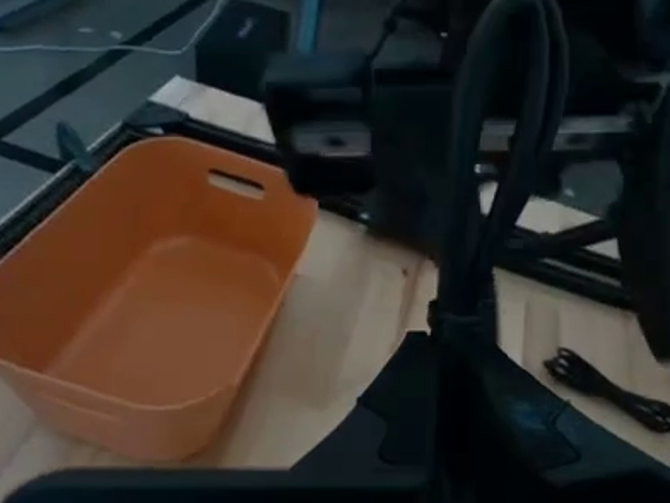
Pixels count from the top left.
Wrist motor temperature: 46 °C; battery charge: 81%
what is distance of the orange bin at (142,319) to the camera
0.554 m
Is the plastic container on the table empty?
Yes, it looks empty.
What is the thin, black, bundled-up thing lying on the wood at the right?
It is a coiled black cable.
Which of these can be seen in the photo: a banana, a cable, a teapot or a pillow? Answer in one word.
Cable
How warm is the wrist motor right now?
It's at 46 °C.
